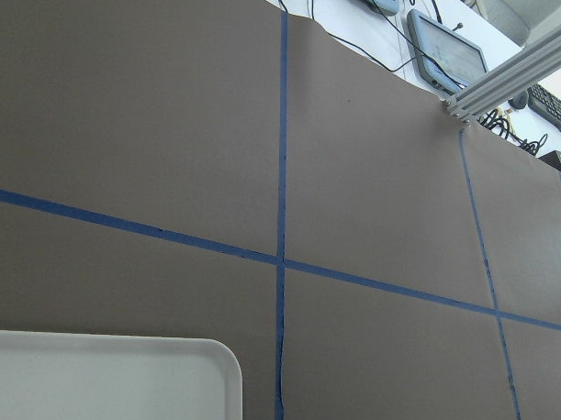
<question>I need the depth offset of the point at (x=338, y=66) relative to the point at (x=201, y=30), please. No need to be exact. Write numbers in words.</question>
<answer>One hundred thirty-eight millimetres</answer>
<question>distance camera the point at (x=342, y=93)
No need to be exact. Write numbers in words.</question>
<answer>Six hundred forty-seven millimetres</answer>
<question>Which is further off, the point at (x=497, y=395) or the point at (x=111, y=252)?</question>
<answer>The point at (x=497, y=395)</answer>
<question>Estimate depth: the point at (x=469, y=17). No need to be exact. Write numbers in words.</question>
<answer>One thousand three hundred seventy-one millimetres</answer>
